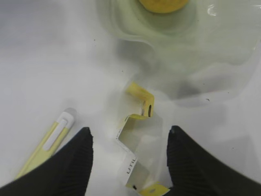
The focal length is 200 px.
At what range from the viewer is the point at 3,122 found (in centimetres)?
18.2

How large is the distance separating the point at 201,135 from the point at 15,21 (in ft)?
0.76

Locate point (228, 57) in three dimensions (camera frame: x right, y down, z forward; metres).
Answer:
(0.127, -0.042, 0.263)

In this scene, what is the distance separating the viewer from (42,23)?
8.32 inches

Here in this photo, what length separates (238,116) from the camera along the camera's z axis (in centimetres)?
24.5

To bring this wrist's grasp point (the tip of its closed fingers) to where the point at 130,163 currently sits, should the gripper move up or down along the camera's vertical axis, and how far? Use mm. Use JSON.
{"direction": "down", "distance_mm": 47}

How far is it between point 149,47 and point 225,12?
0.11 metres

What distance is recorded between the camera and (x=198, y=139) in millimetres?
226

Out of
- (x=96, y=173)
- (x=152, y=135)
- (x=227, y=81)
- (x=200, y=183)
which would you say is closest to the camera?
(x=200, y=183)

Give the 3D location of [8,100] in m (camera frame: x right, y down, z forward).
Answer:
(-0.114, 0.009, 0.187)

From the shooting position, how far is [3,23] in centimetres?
20.2

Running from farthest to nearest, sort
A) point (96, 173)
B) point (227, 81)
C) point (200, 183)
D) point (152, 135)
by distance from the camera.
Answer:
point (227, 81), point (152, 135), point (96, 173), point (200, 183)

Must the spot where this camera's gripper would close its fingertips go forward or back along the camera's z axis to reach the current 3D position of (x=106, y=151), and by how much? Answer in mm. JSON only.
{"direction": "forward", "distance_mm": 78}

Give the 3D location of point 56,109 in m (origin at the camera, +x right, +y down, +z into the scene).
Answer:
(-0.073, 0.018, 0.196)

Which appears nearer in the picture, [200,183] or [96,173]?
[200,183]

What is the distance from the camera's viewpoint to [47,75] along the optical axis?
0.20m

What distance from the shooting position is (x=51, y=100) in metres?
0.20

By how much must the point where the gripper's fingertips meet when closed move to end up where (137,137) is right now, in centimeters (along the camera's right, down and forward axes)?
(0.8, 2.4, 8.8)

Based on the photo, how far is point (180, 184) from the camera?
97 mm

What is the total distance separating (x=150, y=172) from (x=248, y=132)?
5.17 inches

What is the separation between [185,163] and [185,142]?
0.40 inches

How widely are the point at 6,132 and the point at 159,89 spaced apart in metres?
0.16

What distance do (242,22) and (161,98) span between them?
0.557ft

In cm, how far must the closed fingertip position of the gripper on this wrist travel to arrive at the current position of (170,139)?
2.5

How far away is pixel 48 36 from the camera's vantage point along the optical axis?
21.0cm

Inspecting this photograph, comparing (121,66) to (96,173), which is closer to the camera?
(96,173)

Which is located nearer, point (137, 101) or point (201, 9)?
point (137, 101)
